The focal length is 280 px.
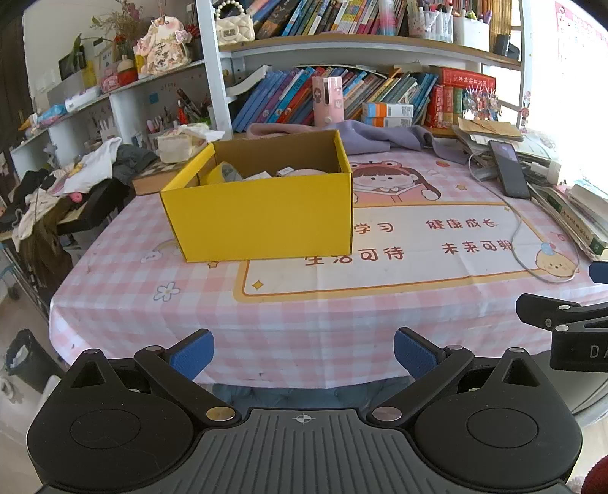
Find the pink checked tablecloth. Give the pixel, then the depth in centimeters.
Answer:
(342,304), 30.9 centimeters

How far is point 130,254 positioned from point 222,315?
0.24 metres

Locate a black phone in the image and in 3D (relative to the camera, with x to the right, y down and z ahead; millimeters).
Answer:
[509,167], at (458, -215, 491)

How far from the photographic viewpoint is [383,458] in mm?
45

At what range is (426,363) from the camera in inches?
3.94

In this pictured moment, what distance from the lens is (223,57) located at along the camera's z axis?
612 millimetres

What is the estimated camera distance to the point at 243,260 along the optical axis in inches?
14.83

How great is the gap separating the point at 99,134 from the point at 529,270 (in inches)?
58.78

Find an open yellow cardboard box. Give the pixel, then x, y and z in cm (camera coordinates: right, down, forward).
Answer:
(262, 216), at (-5.2, -5.4, 33.2)

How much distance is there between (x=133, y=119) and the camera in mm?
801

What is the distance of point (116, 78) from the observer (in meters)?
0.62

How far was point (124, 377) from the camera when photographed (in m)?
0.07

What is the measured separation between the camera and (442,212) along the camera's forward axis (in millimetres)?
438

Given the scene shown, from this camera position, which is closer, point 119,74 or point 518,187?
point 518,187

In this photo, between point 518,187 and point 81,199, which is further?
point 81,199

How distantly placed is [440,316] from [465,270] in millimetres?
80

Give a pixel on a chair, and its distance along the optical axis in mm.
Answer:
(100, 201), 606 mm

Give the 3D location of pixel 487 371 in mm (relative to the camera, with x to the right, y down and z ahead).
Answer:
(60, 36, 74)

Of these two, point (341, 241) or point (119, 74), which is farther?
point (119, 74)

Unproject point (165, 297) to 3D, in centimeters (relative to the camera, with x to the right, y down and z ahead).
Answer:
(-18.3, 4.5, 33.5)

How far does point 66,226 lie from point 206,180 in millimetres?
519
